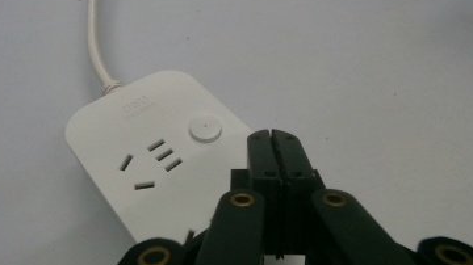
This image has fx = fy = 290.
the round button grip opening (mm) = 14
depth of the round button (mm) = 130
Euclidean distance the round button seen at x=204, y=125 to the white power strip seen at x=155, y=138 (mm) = 22
